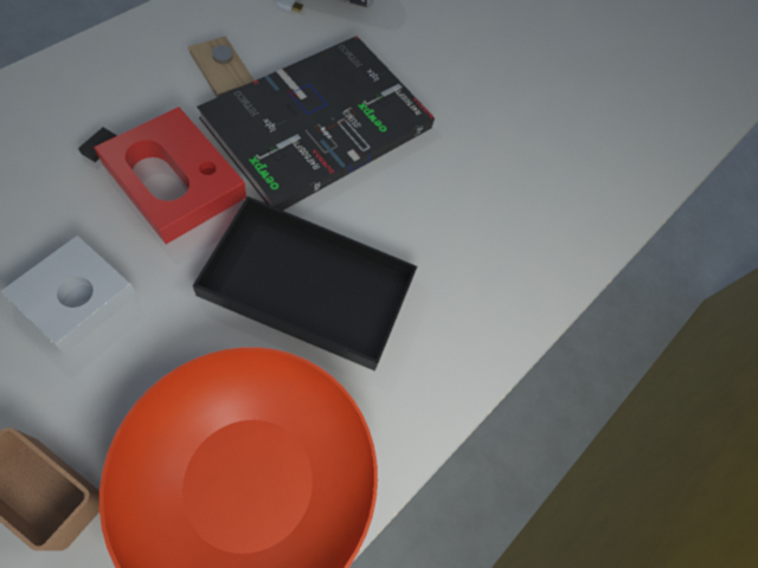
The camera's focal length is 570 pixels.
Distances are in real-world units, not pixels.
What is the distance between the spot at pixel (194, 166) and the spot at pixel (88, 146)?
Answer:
12 centimetres
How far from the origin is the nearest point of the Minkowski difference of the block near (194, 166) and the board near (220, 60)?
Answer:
5 centimetres
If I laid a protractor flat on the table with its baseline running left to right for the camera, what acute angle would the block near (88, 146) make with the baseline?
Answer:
59°
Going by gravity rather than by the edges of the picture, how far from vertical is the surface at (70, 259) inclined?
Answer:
90°
